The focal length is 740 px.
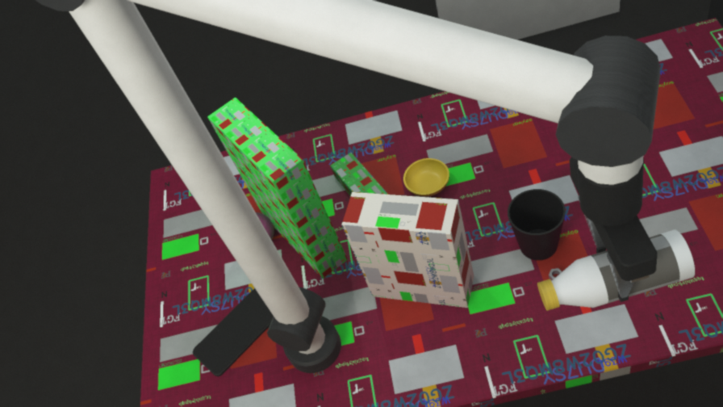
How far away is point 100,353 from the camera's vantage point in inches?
90.28

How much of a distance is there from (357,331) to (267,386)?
0.545ft

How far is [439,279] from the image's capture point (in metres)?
1.130

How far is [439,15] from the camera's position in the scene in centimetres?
256.6

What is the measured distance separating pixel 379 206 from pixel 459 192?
28.9 cm

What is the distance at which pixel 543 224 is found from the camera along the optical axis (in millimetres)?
1224

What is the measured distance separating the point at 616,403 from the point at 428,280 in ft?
3.161

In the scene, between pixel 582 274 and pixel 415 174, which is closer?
pixel 582 274

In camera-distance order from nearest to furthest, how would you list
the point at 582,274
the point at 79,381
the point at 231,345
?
the point at 582,274, the point at 231,345, the point at 79,381

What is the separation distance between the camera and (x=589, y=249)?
119.7 centimetres

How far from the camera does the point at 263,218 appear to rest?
1.315 meters

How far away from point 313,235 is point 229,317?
8.56 inches

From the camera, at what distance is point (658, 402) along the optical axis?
1.830 meters

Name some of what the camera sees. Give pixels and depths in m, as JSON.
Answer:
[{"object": "cup", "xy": [537, 219], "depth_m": 1.219}, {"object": "bowl", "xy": [426, 177], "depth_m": 1.355}, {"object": "bottle", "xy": [599, 281], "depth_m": 0.742}, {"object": "phone", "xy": [234, 334], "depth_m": 1.243}]

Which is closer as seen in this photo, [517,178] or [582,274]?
[582,274]

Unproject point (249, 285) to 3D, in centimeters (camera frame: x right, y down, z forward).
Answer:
(-19.6, 14.4, 130.6)

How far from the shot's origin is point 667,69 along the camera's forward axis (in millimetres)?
1382

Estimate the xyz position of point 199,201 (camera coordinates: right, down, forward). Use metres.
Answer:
(-0.186, -0.002, 0.855)
